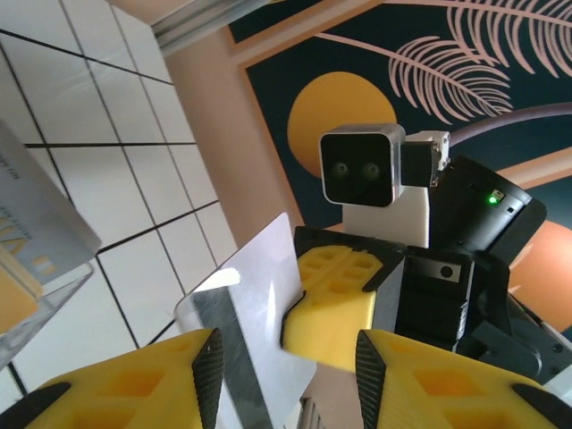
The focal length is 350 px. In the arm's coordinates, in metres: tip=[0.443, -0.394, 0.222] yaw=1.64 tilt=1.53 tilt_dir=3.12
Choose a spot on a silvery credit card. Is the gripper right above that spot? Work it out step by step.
Silvery credit card: pixel (243, 304)
Where the gripper would land: left of the image
Gap right in the image ≈ -0.001 m
Gap up in the image ≈ 0.020 m
Image right, in the arm's axes = (cos(yaw), sin(yaw)) = (cos(1.64), sin(1.64)) = (-0.069, 0.998)
Image up, in the arm's axes = (-sin(yaw), cos(yaw)) = (-0.998, -0.069)
Move = gap right · image right + gap up · image up = -0.001 · (-0.069, 0.998) + 0.020 · (-0.998, -0.069) = (-0.020, -0.002) m
Target = tip + move = (0.443, -0.394) + (-0.020, -0.002) = (0.423, -0.396) m
Length of the move = √((-0.020)² + (-0.002)²) = 0.02010 m
Lined up (within 0.02 m)? 0.02010 ≥ 0.02, so no
